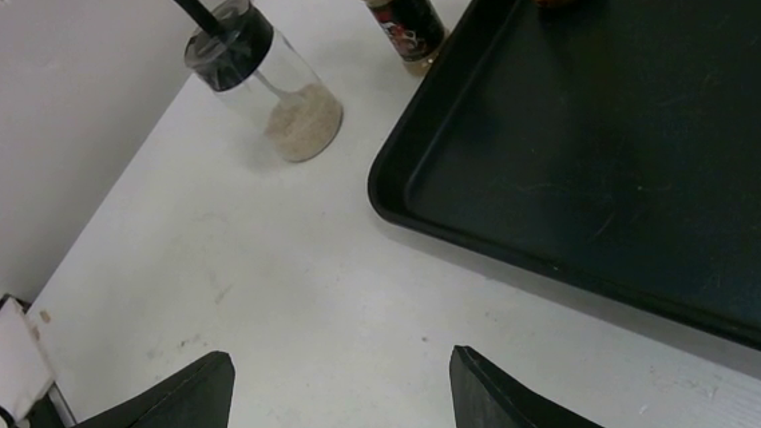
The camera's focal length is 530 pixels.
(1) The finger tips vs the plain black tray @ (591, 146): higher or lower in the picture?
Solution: The finger tips are lower in the picture.
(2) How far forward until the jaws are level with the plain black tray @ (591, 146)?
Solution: 0.165 meters along the approach axis.
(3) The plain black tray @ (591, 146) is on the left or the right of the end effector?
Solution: I'm going with right.
